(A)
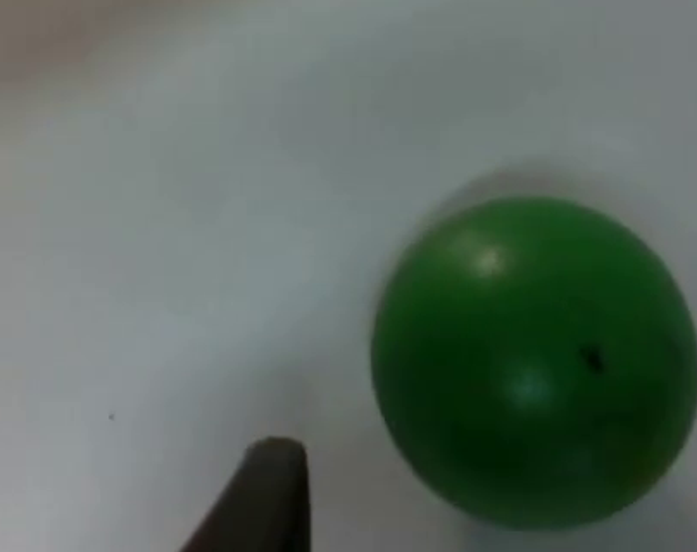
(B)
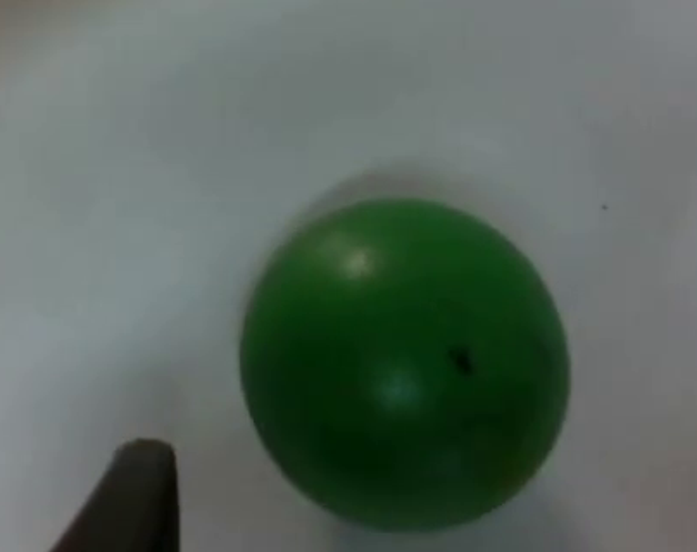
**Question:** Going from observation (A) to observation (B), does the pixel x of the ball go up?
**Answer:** no

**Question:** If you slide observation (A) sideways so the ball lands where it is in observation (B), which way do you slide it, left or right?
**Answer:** left

